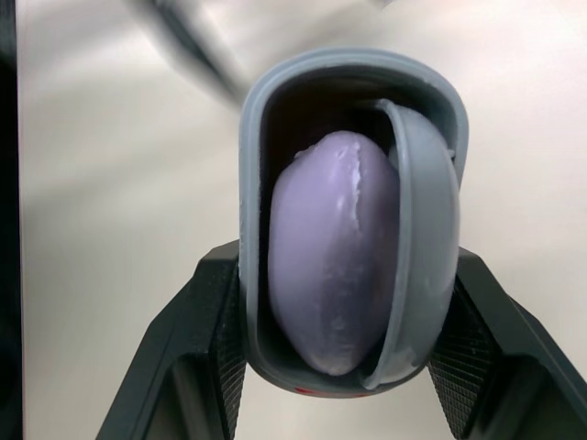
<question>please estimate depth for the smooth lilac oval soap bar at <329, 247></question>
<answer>5.6 cm</answer>
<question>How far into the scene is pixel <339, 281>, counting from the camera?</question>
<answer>5.7 cm</answer>
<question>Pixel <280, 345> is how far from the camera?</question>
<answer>7.0 cm</answer>
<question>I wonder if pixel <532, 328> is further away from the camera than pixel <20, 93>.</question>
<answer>Nope</answer>
